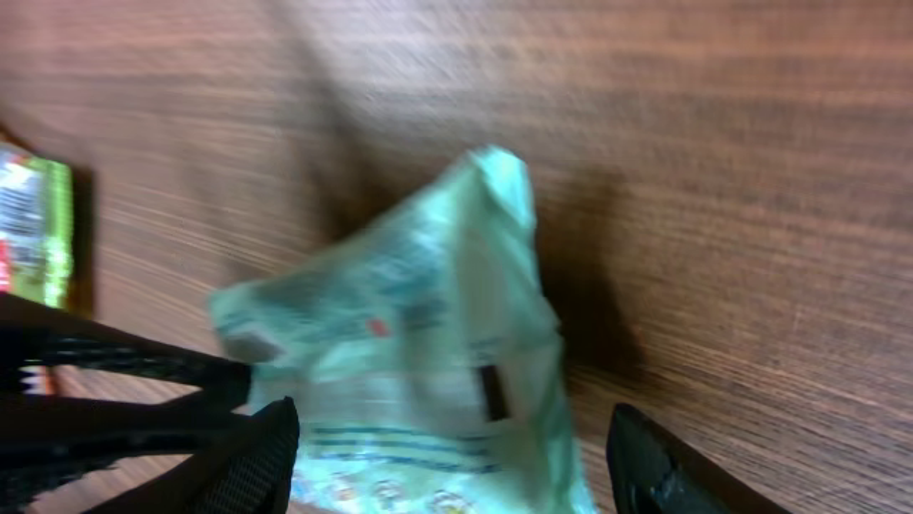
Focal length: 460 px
1. If two balls were rolled at equal speed straight from the camera, one to the teal packet @ x=401, y=334 and one to the green printed packet @ x=36, y=179, which object would be hit later, the teal packet @ x=401, y=334 or the green printed packet @ x=36, y=179?
the green printed packet
2. Cropping away the lower part of the picture bit by bit, which of the teal packet @ x=401, y=334 or the green printed packet @ x=36, y=179 is the last to remain?
the green printed packet
3. If the teal packet @ x=401, y=334 is dragged toward the green printed packet @ x=36, y=179, which side of the teal packet @ x=401, y=334 trails, right or left?
right
4. A laser rangefinder at the camera fires one pulse that strikes both the green printed packet @ x=36, y=179 and the teal packet @ x=401, y=334. Does the reflection off the green printed packet @ x=36, y=179 come back earlier?
no
5. If a box is put right beside the green printed packet @ x=36, y=179 on its left-hand side in the picture, is it horizontally closer to the teal packet @ x=401, y=334 than the green printed packet @ x=36, y=179 is?
no
